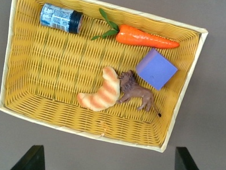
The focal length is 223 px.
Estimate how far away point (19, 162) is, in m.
0.124
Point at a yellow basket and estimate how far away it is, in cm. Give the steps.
Position in the image: (10, 58)
Endpoints: (7, 46), (184, 93)
Span in the image = sqrt((184 - 7)^2 + (93 - 46)^2) = 183 px
Actual span ≈ 38.2 cm
Distance = focal length * actual span / span in the image = 223 * 38.2 / 183 = 46.5 cm
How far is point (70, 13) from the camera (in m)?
0.452
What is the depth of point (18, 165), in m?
0.121
